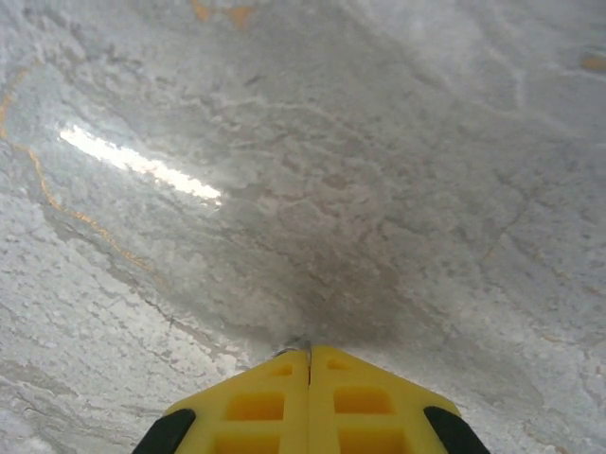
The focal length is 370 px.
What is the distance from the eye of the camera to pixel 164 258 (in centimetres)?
9.2

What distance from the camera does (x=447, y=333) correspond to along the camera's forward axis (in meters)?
0.098

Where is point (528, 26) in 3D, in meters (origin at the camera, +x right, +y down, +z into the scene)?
(0.041, -0.037, 0.067)

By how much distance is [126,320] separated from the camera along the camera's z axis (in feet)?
0.332

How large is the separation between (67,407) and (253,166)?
0.337 ft

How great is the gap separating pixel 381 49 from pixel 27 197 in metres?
0.086

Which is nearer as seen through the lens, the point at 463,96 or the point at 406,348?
the point at 463,96

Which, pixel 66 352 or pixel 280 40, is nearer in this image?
pixel 280 40

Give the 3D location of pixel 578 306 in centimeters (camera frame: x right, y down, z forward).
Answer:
(7.0, 2.0, 9.3)

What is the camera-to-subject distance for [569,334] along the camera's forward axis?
97 millimetres

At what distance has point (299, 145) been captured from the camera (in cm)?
7.9

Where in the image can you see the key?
(295, 346)

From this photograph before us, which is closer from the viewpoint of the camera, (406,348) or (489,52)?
(489,52)

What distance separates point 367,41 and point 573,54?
39 mm

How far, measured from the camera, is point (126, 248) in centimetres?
9.1

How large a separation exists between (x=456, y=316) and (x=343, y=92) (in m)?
0.063

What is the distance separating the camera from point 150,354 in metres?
0.106

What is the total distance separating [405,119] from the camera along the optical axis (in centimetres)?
7.5
